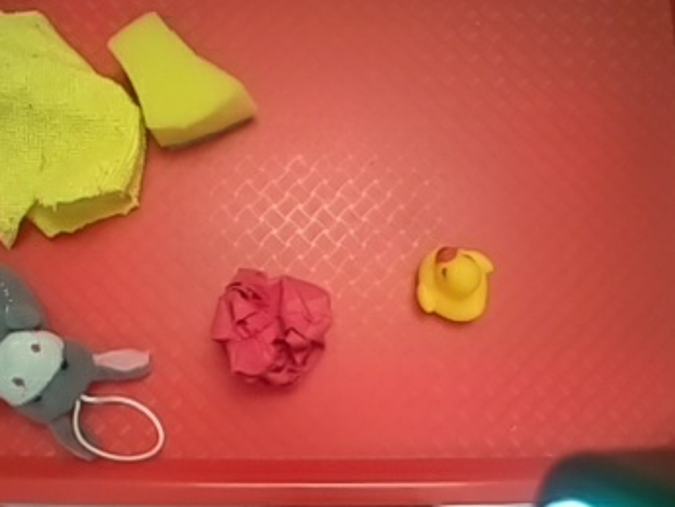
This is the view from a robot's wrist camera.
What's the as-the-crow-flies distance from the red plastic tray near <566, 79> to the crumpled mustard-yellow terry cloth near <32, 130>? In cm, please. A rough figure will do. roughly 24 centimeters
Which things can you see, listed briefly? Cloth, sponge block, plush animal, crumpled ball, rubber duck
Less than 60 centimeters between the lens and the red plastic tray near <566, 79>? (yes/no) yes
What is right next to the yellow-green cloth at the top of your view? A yellow-green sponge-like block
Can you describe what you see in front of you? I'm looking down at a red surface with a woven-style texture. A yellow-green cloth and a sponge-like block are at the upper left, with a grey plush animal that has a white loop below them. A crumpled pinkish-red ball and a small yellow rubber duck sit nearer the middle, and a dark object with a bluish glow pokes in at the lower right corner.
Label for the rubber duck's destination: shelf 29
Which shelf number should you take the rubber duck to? Shelf 29
